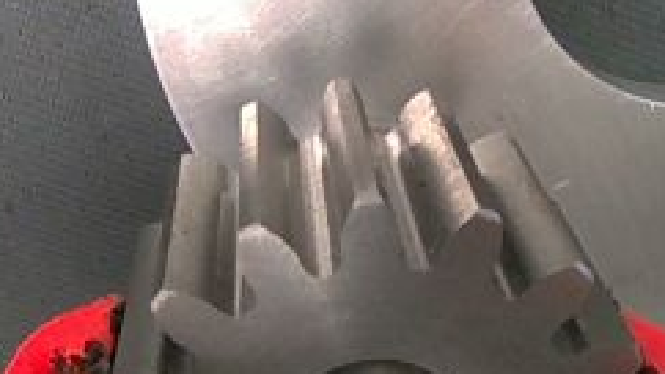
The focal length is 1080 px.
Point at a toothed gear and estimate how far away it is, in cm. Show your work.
Pixel: (377, 350)
Endpoints: (119, 351), (636, 368)
Size in the image = sqrt((636 - 119)**2 + (368 - 351)**2) = 517 px
True size ~ 3.9 cm
Depth = focal length * true size / size in the image = 1080 * 3.9 / 517 = 8.1 cm
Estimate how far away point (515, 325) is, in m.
0.079
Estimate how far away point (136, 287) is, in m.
0.087
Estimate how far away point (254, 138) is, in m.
0.093
